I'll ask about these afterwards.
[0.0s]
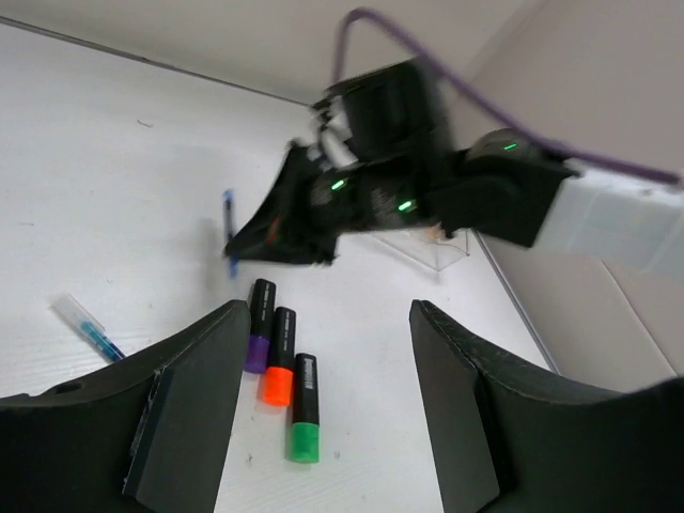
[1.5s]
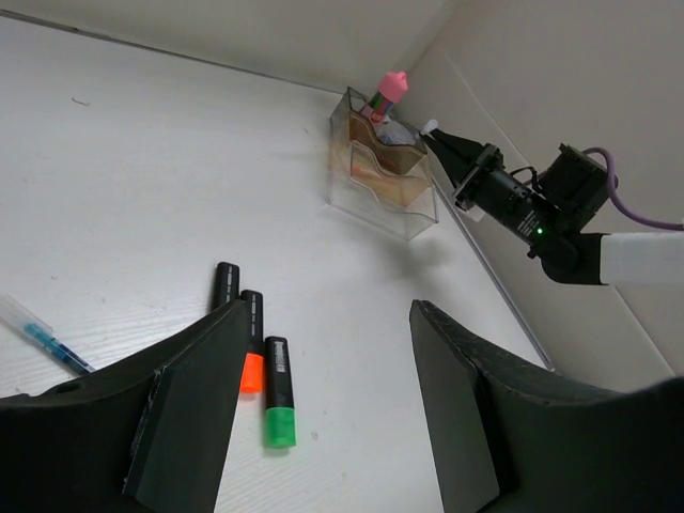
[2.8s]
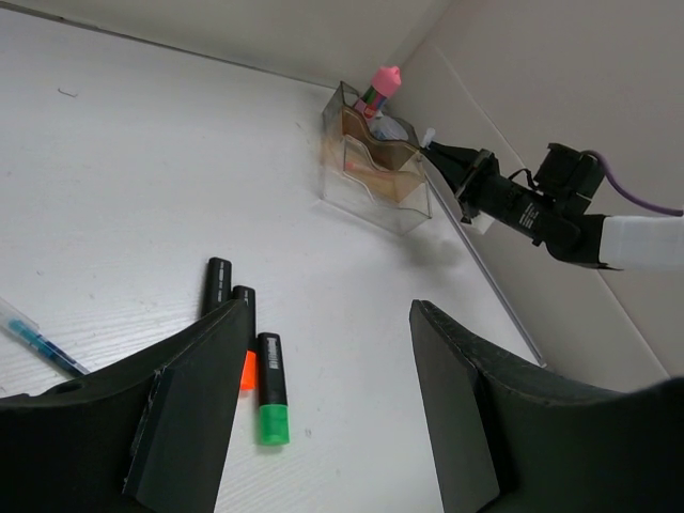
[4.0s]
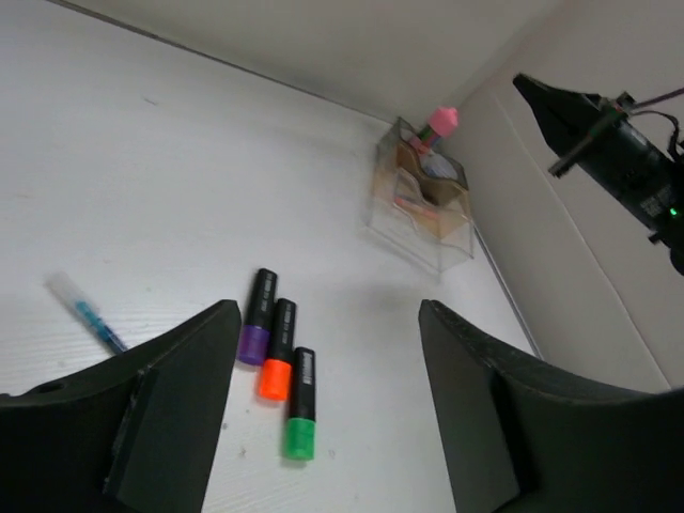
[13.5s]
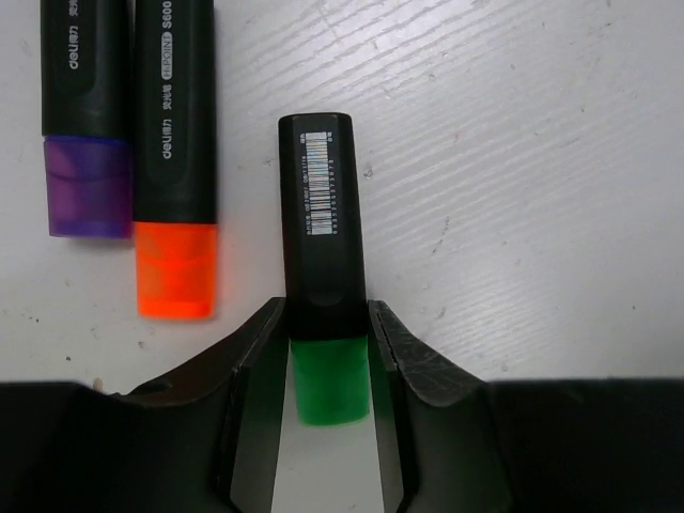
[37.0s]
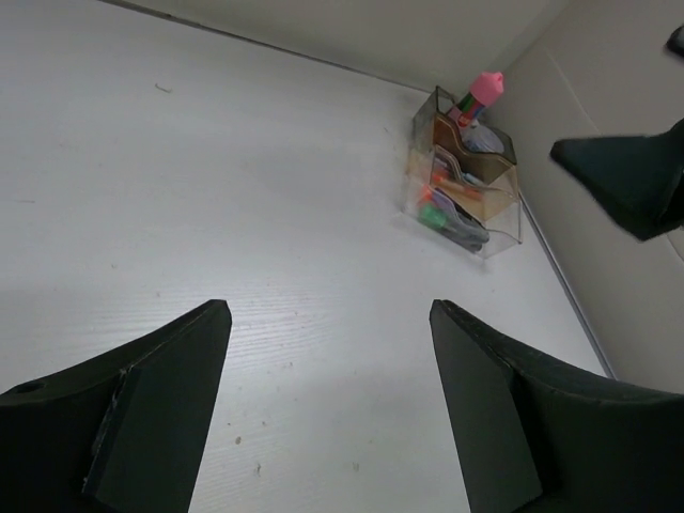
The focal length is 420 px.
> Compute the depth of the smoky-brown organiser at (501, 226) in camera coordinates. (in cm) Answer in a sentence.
I'd estimate 59.8cm.
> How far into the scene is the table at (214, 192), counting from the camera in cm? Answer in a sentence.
The camera is 42.3cm from the table at (214, 192).
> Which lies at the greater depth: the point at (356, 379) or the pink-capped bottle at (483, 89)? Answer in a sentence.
It's the pink-capped bottle at (483, 89).
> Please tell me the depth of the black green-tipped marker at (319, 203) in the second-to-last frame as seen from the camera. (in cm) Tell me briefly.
13.3cm, roughly.
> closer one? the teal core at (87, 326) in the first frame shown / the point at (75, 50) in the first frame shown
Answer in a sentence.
I'd say the teal core at (87, 326) in the first frame shown.
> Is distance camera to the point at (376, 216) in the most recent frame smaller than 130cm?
yes
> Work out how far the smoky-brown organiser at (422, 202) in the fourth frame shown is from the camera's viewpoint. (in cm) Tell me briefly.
Around 68.9cm.
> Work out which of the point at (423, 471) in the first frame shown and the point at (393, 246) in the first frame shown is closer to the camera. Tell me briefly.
the point at (423, 471) in the first frame shown
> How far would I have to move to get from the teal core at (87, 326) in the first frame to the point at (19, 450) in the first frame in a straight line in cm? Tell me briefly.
Just about 33.9cm.
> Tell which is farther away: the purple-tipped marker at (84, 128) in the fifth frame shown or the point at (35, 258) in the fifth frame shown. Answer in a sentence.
The point at (35, 258) in the fifth frame shown is the farther one.
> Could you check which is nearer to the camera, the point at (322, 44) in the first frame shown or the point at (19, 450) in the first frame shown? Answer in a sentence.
The point at (19, 450) in the first frame shown is the nearer one.
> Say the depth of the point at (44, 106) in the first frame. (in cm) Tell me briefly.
Around 43.3cm.
